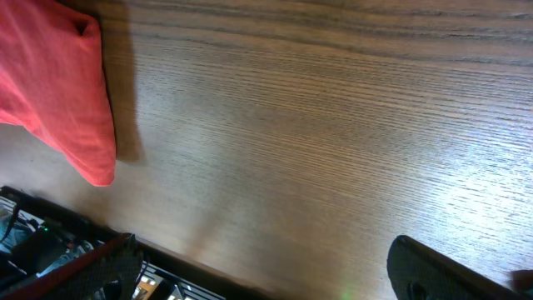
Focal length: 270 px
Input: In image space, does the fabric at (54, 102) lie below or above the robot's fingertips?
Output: above
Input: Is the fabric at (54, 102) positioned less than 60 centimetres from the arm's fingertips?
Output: yes
